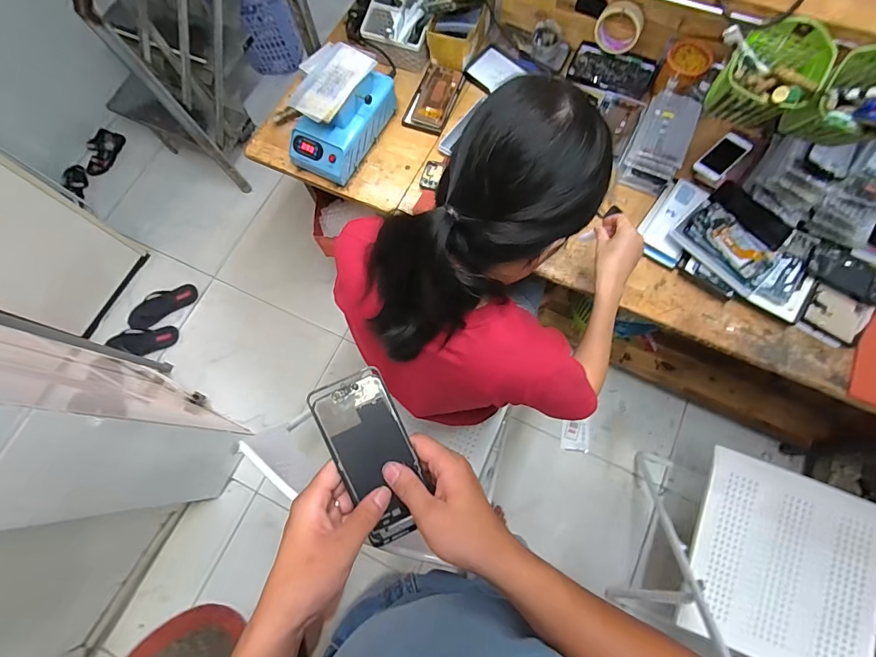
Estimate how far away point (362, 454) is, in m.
0.38
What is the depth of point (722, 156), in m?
0.83
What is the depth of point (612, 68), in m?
0.91
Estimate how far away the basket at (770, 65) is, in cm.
54.0
